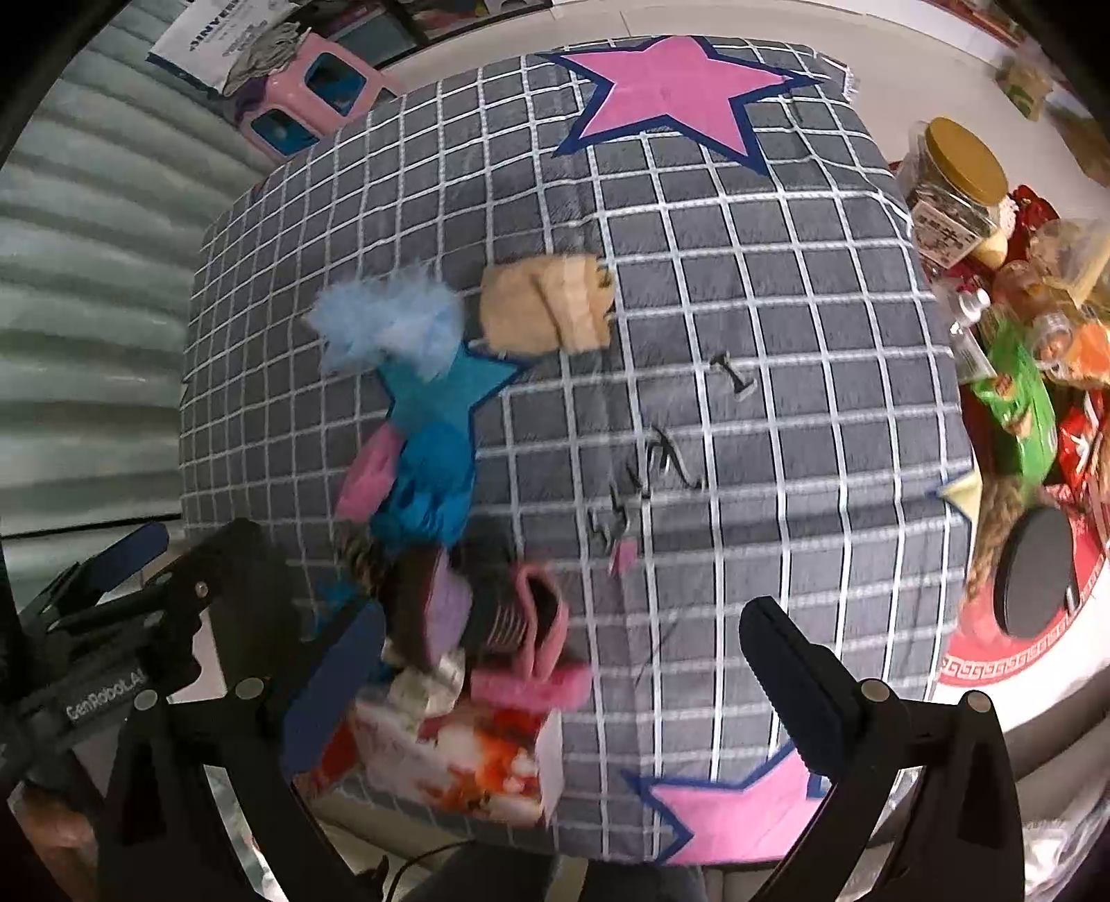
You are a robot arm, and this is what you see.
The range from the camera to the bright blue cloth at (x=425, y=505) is 0.234 m.
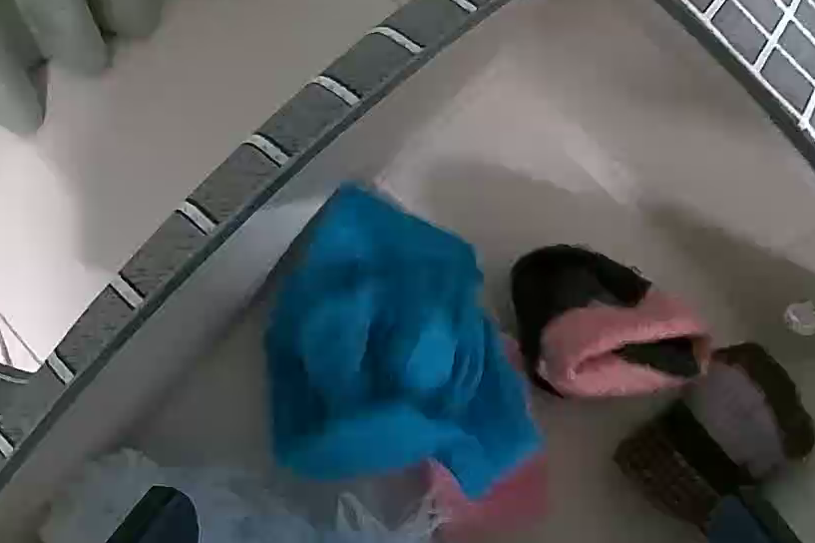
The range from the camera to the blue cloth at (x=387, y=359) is 0.161 m.
